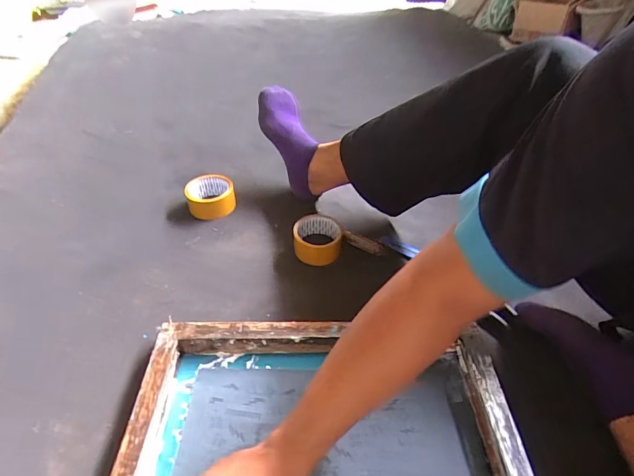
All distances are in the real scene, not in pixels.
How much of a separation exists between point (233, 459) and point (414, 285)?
0.266m

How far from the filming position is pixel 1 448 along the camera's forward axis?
48.9 centimetres

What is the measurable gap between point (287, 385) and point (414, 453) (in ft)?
0.595

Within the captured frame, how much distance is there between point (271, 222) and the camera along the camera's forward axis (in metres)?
0.776

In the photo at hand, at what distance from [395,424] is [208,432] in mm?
238

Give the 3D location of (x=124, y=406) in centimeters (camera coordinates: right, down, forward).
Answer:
(-25.4, 22.3, 53.0)

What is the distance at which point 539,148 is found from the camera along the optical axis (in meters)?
0.287

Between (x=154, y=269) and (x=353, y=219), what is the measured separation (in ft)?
1.302

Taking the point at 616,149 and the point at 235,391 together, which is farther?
the point at 235,391

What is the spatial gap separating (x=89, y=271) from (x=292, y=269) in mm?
346

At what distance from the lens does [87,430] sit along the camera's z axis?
50.3 centimetres

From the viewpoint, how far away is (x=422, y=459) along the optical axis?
0.480m

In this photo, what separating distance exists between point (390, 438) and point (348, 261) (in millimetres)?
294

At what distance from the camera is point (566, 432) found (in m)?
0.493

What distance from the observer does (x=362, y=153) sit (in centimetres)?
68.5

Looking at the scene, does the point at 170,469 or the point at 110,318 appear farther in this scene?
the point at 110,318

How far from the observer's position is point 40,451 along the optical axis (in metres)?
0.486

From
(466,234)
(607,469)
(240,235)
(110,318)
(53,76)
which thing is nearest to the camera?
(466,234)

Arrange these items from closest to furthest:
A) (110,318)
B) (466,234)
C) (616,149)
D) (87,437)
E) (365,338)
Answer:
(616,149) → (466,234) → (365,338) → (87,437) → (110,318)

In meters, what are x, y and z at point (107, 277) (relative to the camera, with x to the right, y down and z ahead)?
(-0.355, 0.066, 0.678)

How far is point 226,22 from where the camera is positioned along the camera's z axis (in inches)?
67.46

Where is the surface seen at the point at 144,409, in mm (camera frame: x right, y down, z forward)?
(-210, 207, 486)

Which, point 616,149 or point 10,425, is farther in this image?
point 10,425
